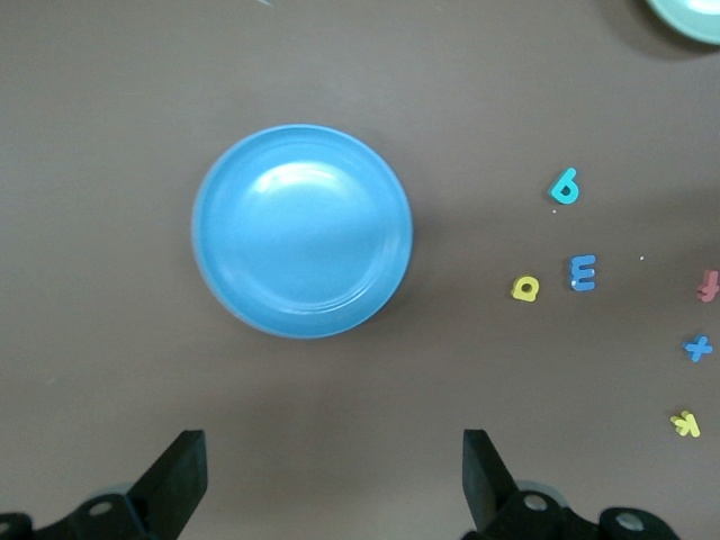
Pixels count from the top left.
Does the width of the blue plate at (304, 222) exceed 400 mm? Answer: No
